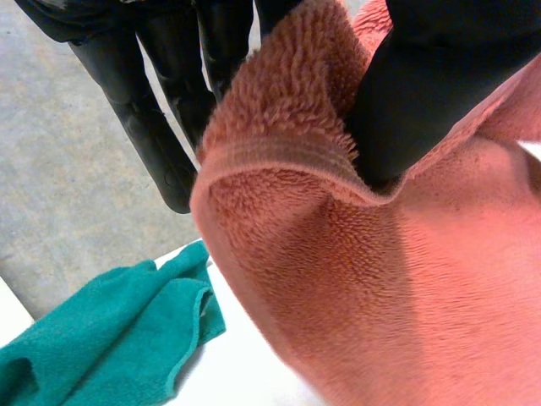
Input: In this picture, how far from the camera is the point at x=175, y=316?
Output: Close to 0.381 m.
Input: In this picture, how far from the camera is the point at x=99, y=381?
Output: Close to 0.344 m.
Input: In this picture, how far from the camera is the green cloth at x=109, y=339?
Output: Close to 0.368 m.
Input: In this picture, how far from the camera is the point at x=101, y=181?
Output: Close to 0.655 m.
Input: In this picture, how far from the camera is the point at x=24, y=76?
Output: Close to 0.581 m.
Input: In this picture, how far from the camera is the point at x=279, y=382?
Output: Close to 0.298 m.
